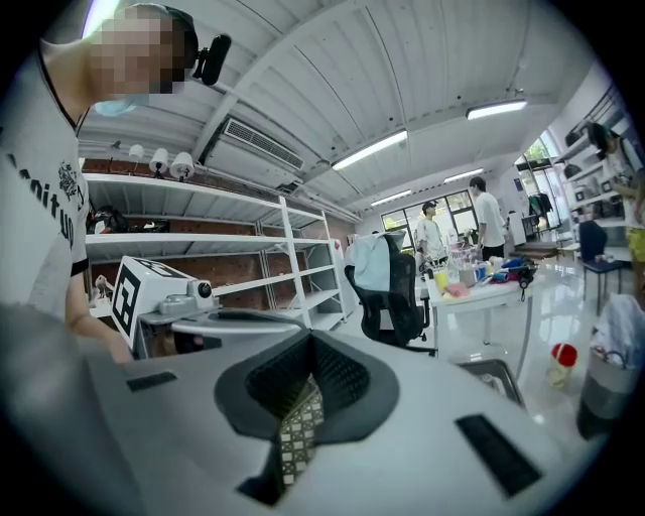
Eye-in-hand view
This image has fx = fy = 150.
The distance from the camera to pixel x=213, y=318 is 0.4 ft.
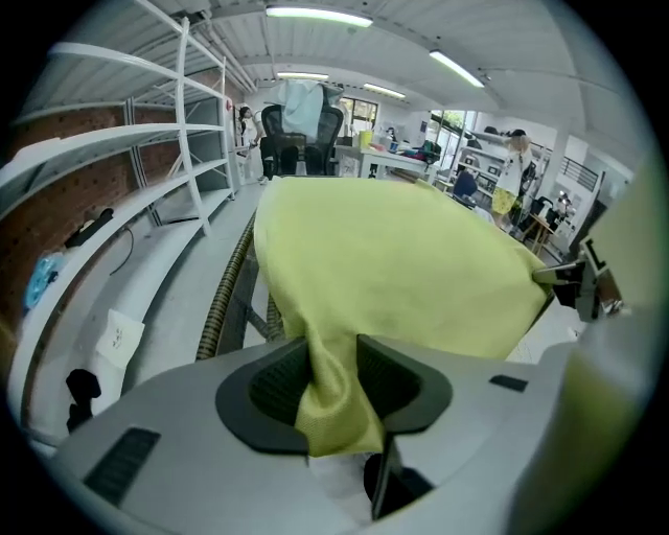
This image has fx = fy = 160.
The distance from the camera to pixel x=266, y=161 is 3.6 ft.
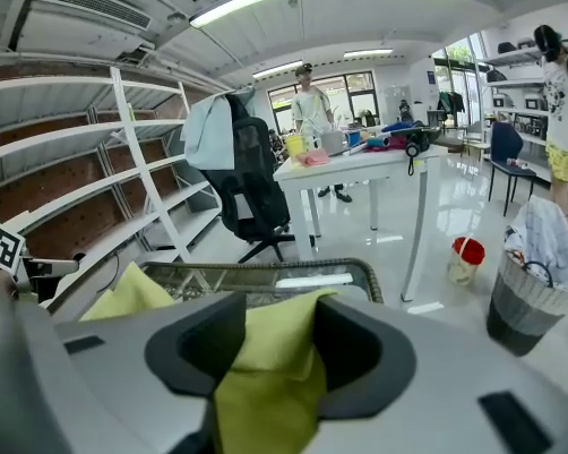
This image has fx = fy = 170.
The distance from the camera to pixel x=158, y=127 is 4.6 ft.
